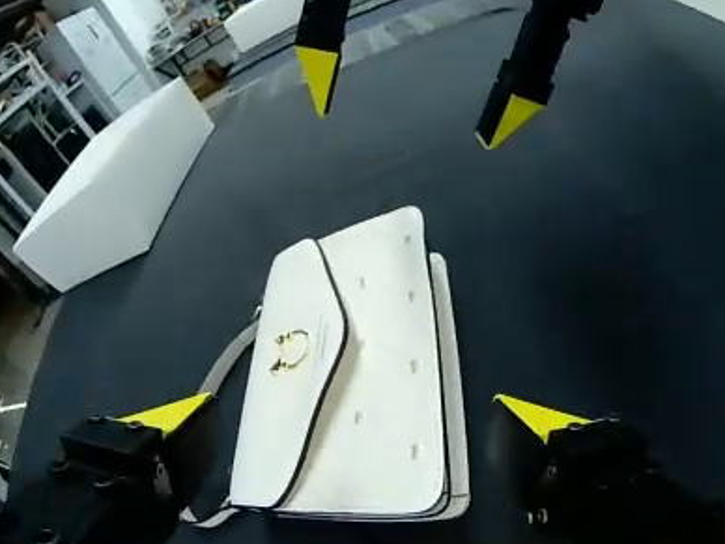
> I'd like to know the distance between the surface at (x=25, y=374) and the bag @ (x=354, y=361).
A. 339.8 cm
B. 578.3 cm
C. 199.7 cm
A
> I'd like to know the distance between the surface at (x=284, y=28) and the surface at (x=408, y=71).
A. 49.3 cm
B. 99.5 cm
B
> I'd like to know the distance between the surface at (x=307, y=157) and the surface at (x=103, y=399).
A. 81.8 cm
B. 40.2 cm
B
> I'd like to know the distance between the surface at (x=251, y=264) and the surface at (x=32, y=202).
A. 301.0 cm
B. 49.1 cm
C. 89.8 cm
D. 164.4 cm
A
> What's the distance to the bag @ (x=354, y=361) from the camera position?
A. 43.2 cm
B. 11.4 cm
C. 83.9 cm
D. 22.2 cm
D
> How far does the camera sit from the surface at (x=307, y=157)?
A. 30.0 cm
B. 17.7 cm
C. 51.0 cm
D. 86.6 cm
C
